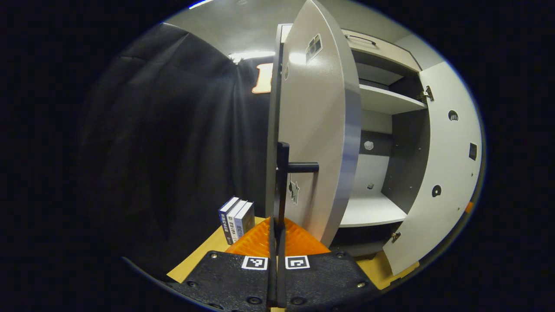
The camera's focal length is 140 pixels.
[INFO] the surface at (370, 121) depth (from camera) (cm): 15.7
[INFO] more distant of the surface at (257, 158) / the surface at (282, 242): surface at (257, 158)
[INFO] depth separation the surface at (311, 167) to the surface at (203, 121) (cm): 18.5
[INFO] camera depth of the surface at (210, 169) (cm): 28.6
